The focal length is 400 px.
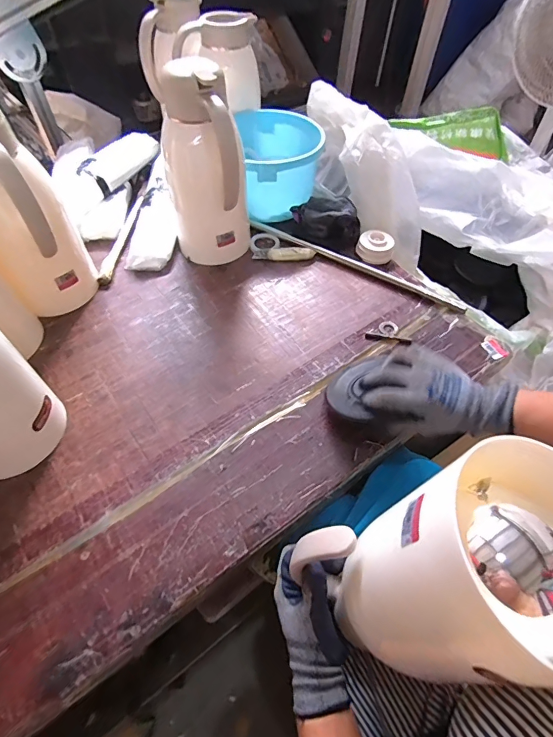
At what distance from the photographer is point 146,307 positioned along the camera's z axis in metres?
0.655

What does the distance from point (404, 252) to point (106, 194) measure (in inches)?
23.34

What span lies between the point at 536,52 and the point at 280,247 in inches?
36.55

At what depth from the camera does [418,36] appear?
178.4 cm

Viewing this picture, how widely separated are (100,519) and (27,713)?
0.169 m

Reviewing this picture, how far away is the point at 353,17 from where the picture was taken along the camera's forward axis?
1929 mm

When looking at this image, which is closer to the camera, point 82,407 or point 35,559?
point 35,559

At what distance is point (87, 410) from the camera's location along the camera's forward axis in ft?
1.775

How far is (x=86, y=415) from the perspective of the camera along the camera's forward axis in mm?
537

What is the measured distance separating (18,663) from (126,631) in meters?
0.097

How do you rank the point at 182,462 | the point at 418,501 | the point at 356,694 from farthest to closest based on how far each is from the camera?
the point at 182,462 → the point at 356,694 → the point at 418,501

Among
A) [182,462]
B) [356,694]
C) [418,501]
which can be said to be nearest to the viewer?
[418,501]

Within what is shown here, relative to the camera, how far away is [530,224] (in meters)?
0.752

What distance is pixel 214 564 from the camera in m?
0.436

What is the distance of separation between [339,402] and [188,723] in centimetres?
76.8

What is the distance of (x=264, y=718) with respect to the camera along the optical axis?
2.689 ft

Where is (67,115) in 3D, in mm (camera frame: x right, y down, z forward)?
(-866, -1049, 1671)

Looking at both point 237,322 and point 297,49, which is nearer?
point 237,322

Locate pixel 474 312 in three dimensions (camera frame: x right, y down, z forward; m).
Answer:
(0.343, -0.098, 0.699)

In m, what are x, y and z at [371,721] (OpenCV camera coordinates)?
(0.092, 0.340, 0.388)

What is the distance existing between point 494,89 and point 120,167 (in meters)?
2.351

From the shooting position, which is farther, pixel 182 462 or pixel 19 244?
pixel 19 244

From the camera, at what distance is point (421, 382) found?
0.453m
